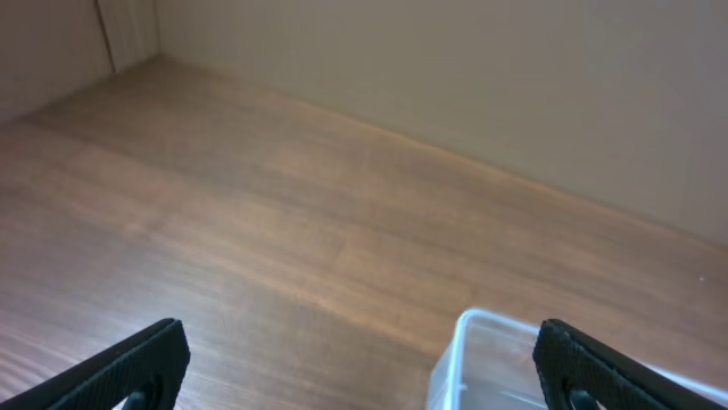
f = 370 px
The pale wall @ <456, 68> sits 0.56 metres from the camera.
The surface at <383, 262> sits 0.44 metres from the camera.
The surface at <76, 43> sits 0.53 metres from the camera.
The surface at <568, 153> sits 0.60 metres from the camera.
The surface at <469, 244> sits 0.50 metres from the camera.
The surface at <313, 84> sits 0.65 metres from the camera.
